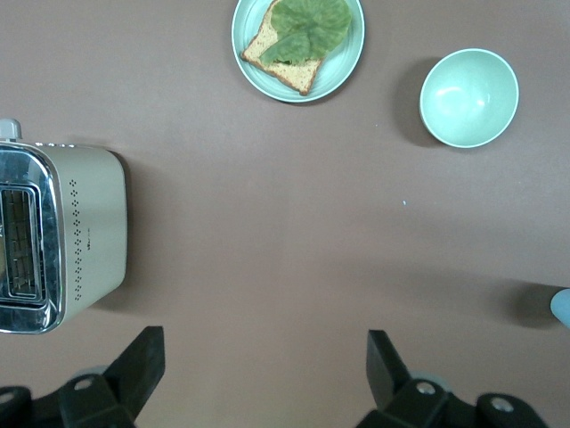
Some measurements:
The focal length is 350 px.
Query: From this vantage point, how far off is point (x=451, y=119) (centimeters)?
Result: approximately 52.8 centimeters
Query: From this vantage point, how far off is point (x=470, y=178) (centimeters)?
Result: approximately 55.2 centimeters
Query: From this vantage point, how far off is point (x=451, y=28) (centimeters)?
Result: approximately 51.7 centimeters
Query: From this vantage point, how far off is point (x=61, y=51) (centimeters)?
Result: approximately 56.3 centimeters
